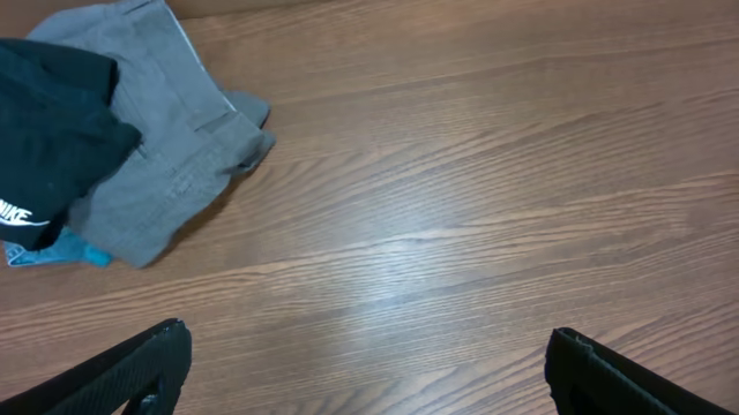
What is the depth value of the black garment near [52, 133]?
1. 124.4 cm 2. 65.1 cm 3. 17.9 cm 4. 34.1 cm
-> 4. 34.1 cm
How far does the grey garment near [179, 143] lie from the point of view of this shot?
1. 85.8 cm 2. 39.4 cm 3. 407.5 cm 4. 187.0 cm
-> 2. 39.4 cm
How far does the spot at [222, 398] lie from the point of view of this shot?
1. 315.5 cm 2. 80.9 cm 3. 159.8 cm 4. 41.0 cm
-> 4. 41.0 cm
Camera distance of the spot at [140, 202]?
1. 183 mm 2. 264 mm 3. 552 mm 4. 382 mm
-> 4. 382 mm
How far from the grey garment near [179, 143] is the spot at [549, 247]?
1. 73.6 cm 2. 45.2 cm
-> 2. 45.2 cm
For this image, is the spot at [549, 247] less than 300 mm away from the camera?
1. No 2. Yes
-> 1. No
